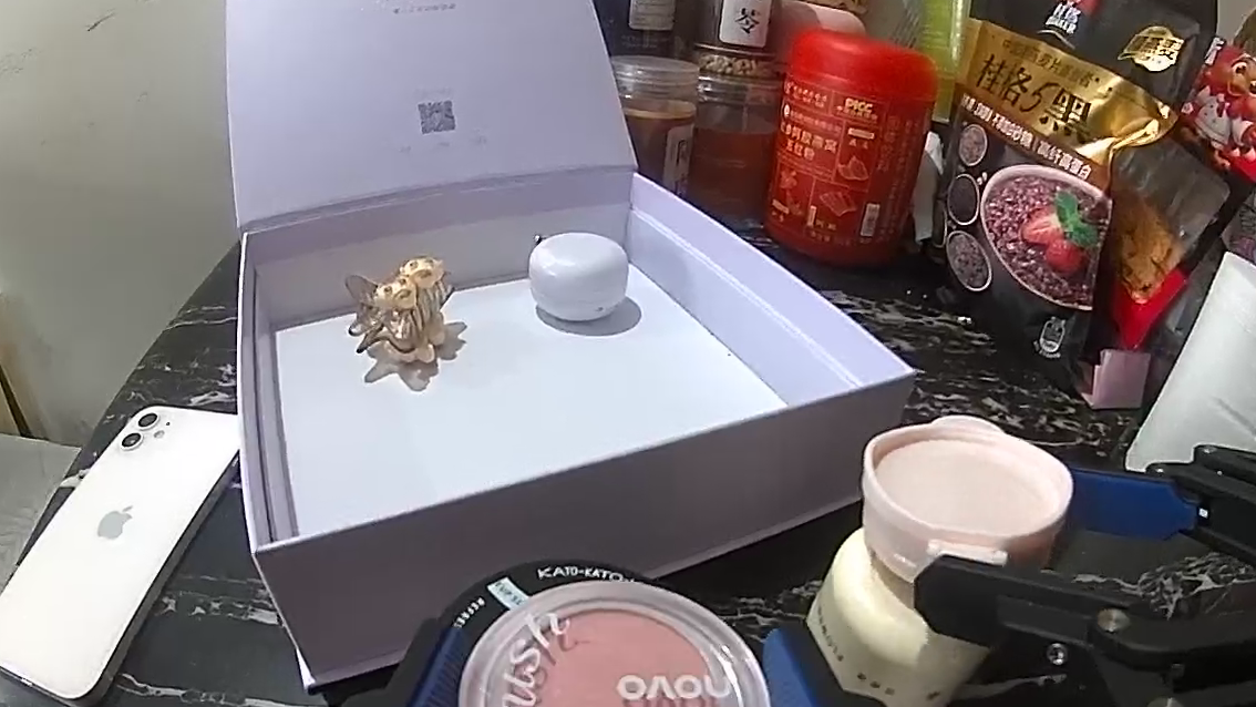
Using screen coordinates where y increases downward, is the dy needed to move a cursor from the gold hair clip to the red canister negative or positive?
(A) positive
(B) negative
(B) negative
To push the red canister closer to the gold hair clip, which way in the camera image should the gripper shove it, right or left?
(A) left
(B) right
(A) left
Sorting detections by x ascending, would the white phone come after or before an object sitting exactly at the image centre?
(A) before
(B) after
(A) before
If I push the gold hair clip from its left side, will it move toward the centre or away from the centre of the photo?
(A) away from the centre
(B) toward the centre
(B) toward the centre
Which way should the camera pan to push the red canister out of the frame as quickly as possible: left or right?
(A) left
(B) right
(A) left
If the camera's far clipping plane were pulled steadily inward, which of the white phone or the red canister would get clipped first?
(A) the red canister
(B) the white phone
(A) the red canister
